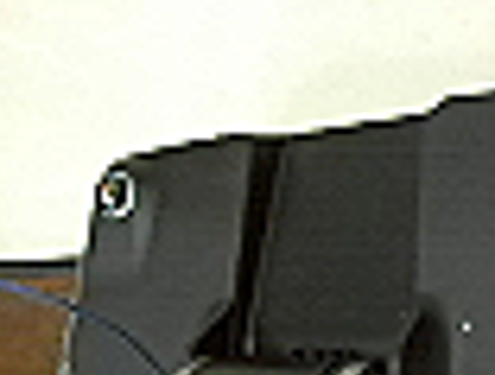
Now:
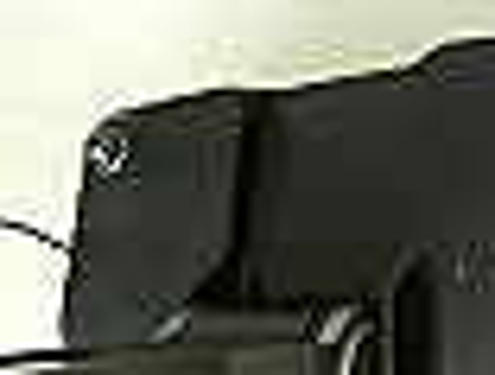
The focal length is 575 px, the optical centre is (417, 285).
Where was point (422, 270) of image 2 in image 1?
[428, 326]
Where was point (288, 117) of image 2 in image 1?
[296, 162]
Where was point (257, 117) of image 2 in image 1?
[265, 163]
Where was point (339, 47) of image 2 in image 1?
[347, 85]
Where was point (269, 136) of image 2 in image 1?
[279, 181]
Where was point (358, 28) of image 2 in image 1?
[366, 67]
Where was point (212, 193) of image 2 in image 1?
[220, 240]
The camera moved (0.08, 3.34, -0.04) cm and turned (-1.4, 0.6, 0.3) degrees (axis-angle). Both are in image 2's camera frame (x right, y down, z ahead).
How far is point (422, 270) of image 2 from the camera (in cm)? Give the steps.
In image 1: (428, 326)
Lens distortion: small
With the camera's turn undone = (428, 326) rotated by (1.4, -0.6, -0.3) degrees = (422, 312)
Shift in y = 312 − 270 = 42 px
Pixels from centre = 312 − 285 = 27 px
Depth = (focal length × move down − pixels from centre × move ahead) ÷ shift = (575 × 3.34 − 27 × (-0.04)) ÷ 42 = (1920.5 − (-1.08)) ÷ 42 = 1921.58 ÷ 42 = 45.8 cm
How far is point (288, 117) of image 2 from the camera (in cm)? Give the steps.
In image 1: (296, 162)
Lens distortion: small
With the camera's turn undone = (296, 162) rotated by (1.4, -0.6, -0.3) degrees = (288, 148)
Shift in y = 148 − 117 = 31 px
Pixels from centre = 148 − 285 = -137 px
Depth = (focal length × move down − pixels from centre × move ahead) ÷ shift = (575 × 3.34 − (-137) × (-0.04)) ÷ 31 = (1920.5 − 5.48) ÷ 31 = 1915.02 ÷ 31 = 61.8 cm
